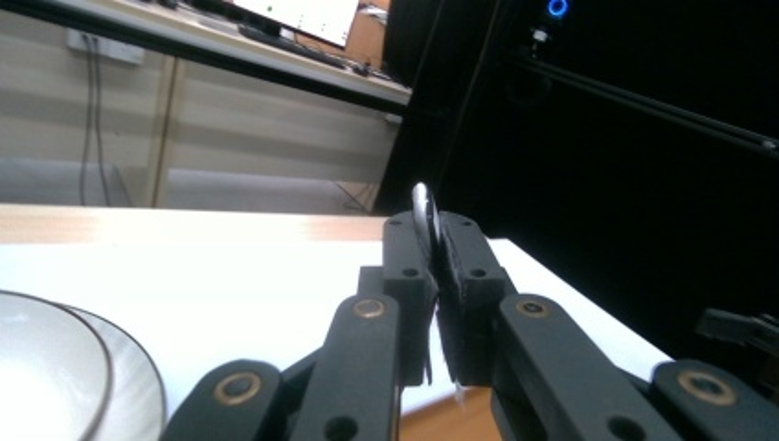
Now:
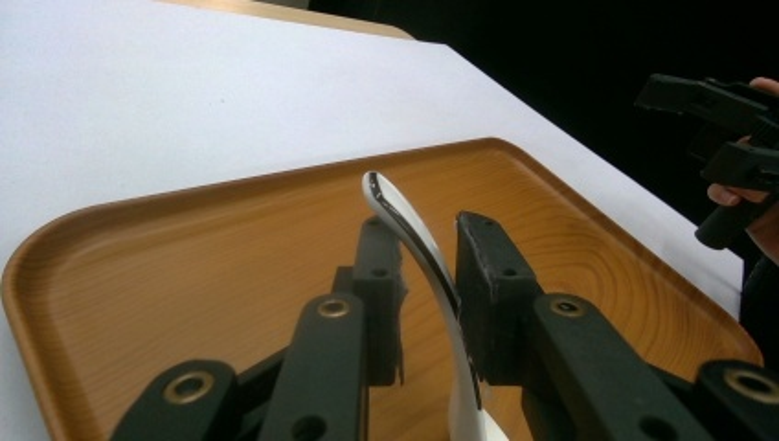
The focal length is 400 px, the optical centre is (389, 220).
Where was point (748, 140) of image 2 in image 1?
out of view
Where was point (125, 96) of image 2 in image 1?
[280, 342]
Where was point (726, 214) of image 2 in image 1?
out of view
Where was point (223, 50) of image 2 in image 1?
[339, 283]
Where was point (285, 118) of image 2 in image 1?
hidden
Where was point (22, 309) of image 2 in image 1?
out of view
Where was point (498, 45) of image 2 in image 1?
[554, 216]
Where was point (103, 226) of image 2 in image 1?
out of view
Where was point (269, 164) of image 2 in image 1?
hidden
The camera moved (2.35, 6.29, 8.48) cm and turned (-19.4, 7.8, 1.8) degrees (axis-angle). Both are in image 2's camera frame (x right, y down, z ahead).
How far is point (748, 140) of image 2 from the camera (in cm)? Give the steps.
Same point in image 1: out of view, so can't triangulate
Depth ≈ 27.9 cm
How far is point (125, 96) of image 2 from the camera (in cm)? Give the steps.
Same point in image 1: (280, 342)
Lens distortion: small
Corrected for the turn = (280, 342) rotated by (19.4, -7.8, -1.8) degrees = (227, 209)
Parallax in y = 209 - 96 = 113 px
Pixels from centre = 209 - 220 = -11 px
Depth = (focal length · move down - pixels from centre · move ahead) / parallax = (400 · 6.29 - (-11) · 8.48) / 113 = (2516 - (-93.28)) / 113 = 2609.28 / 113 = 23.1 cm
